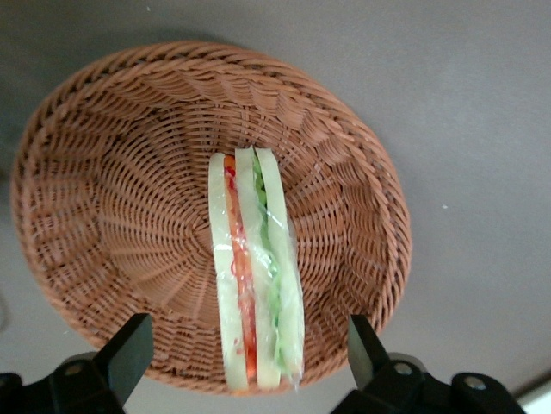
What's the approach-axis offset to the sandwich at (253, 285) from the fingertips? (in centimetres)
approx. 3.5 centimetres
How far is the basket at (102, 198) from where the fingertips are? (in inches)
approx. 7.4 inches
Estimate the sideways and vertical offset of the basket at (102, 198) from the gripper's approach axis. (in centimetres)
13.4 centimetres left and 4.3 centimetres up
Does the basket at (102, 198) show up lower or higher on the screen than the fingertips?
higher
